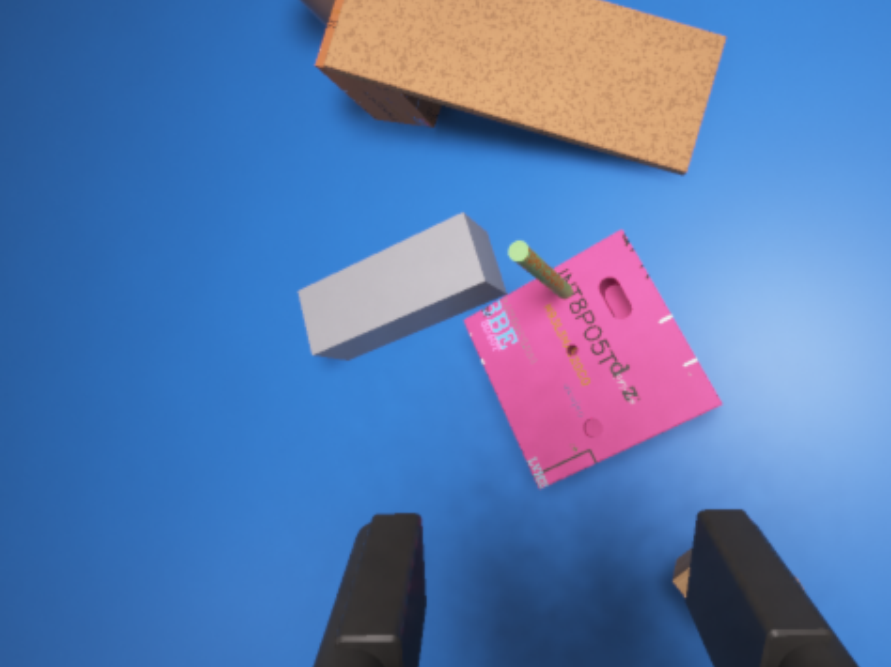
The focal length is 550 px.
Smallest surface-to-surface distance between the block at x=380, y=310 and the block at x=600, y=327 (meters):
0.010
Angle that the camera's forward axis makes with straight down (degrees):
27
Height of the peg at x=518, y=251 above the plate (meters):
0.061
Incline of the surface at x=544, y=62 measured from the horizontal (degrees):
21
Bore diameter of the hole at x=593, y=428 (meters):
0.007
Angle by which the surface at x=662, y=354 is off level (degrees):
0
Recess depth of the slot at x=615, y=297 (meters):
0.015
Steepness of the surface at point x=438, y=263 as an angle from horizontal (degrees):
0
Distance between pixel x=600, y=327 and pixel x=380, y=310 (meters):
0.100
